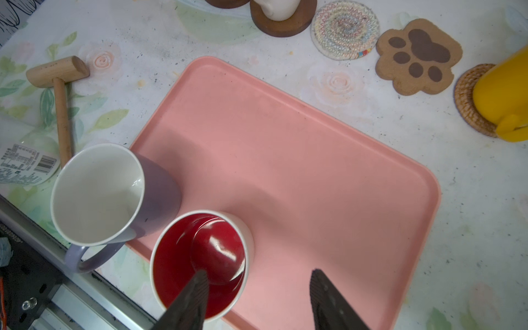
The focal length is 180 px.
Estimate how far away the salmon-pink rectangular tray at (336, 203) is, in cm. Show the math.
Real size ~ 38.4 cm
Edge pixels: (133, 142), (407, 286)
Size in the image = sqrt((407 - 133)**2 + (286 - 142)**2) = 310 px
Distance = focal length * real size / size in the image = 180 * 38.4 / 310 = 22.3 cm
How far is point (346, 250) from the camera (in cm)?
22.7
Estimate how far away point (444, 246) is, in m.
0.227
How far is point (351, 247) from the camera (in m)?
0.228
